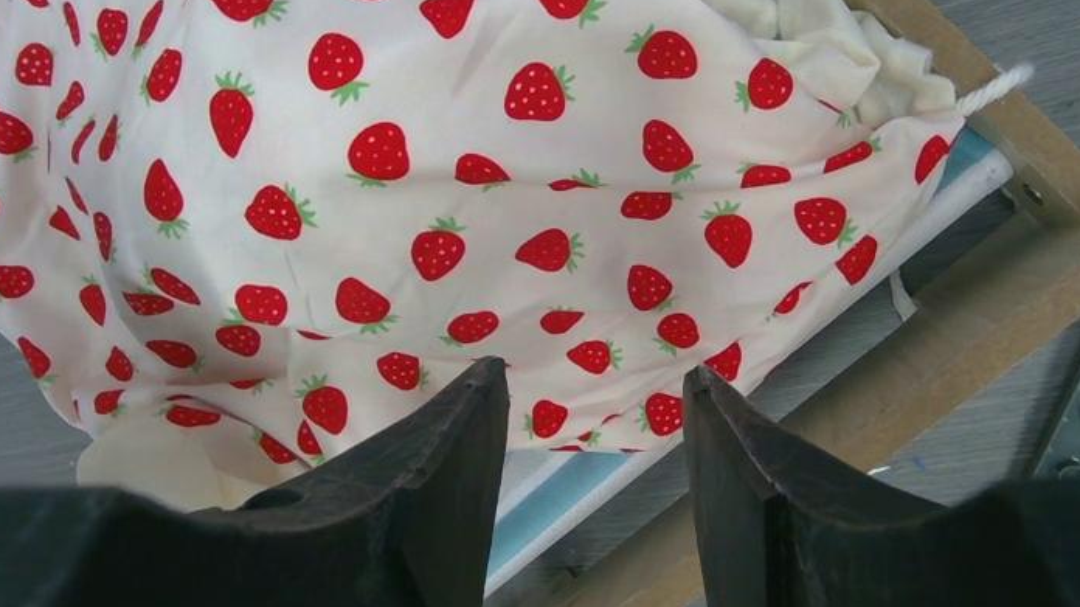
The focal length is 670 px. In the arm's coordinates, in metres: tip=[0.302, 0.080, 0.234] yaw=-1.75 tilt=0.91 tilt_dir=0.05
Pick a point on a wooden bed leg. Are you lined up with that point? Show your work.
Wooden bed leg: at (1032, 278)
Where the gripper would land, going straight down: (675, 347)
Offset right in the picture ≈ 0.113 m
Offset up in the picture ≈ 0.023 m
Picture right, in the arm's axes = (cos(yaw), sin(yaw)) = (cos(-1.75), sin(-1.75)) = (-0.178, -0.984)
Picture up, in the arm's axes = (-sin(yaw), cos(yaw)) = (0.984, -0.178)
Move = offset right × picture right + offset up × picture up = 0.113 × (-0.178, -0.984) + 0.023 × (0.984, -0.178) = (0.003, -0.115) m
Goal = tip + move = (0.302, 0.080) + (0.003, -0.115) = (0.305, -0.035) m
Distance to move = √(0.003² + (-0.115)²) = 0.115 m
Lined up (within 0.02 m)? 0.115 ≥ 0.02, so no
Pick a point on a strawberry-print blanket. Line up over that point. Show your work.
Strawberry-print blanket: at (365, 149)
Where the gripper would land, going straight down: (675, 347)
Offset right in the picture ≈ -0.066 m
Offset up in the picture ≈ 0.057 m
Picture right, in the arm's axes = (cos(yaw), sin(yaw)) = (cos(-1.75), sin(-1.75)) = (-0.178, -0.984)
Picture up, in the arm's axes = (-sin(yaw), cos(yaw)) = (0.984, -0.178)
Move = offset right × picture right + offset up × picture up = -0.066 × (-0.178, -0.984) + 0.057 × (0.984, -0.178) = (0.068, 0.055) m
Goal = tip + move = (0.302, 0.080) + (0.068, 0.055) = (0.370, 0.135) m
Distance to move = √(0.068² + 0.055²) = 0.087 m
Lined up to begin with (within 0.02 m)? 0.087 ≥ 0.02, so no
